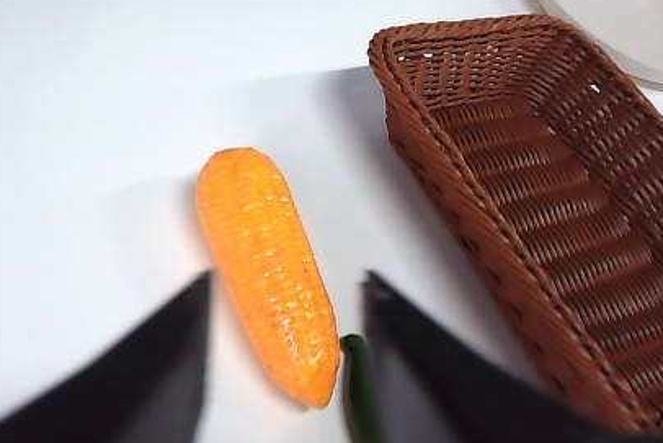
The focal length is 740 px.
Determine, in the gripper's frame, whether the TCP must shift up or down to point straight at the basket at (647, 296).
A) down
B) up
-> A
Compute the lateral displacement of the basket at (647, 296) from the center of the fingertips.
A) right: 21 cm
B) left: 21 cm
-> A
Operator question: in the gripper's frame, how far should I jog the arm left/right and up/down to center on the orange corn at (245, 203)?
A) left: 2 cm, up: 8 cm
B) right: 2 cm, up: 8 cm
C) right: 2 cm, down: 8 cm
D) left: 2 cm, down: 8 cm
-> D
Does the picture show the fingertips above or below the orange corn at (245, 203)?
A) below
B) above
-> A
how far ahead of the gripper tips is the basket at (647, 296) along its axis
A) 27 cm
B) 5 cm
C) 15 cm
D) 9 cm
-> A
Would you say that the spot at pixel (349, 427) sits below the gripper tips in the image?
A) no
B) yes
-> B
